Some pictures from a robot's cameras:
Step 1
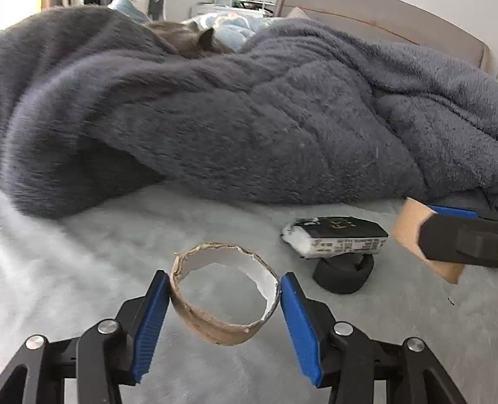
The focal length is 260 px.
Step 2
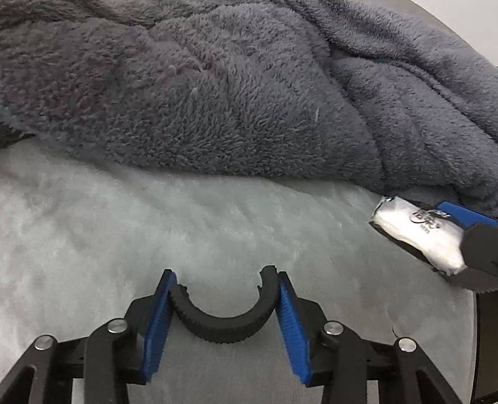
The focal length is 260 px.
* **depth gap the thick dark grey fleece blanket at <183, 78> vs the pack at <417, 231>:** 43 millimeters.
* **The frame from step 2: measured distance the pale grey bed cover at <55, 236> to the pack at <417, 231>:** 173 millimeters.
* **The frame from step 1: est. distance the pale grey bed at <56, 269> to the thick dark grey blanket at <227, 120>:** 161 millimeters.
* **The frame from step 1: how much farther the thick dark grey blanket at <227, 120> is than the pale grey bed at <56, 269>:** 55 millimeters.
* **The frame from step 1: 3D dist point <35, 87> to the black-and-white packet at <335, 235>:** 242 millimeters.
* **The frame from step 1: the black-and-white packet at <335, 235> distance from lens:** 173 millimeters.
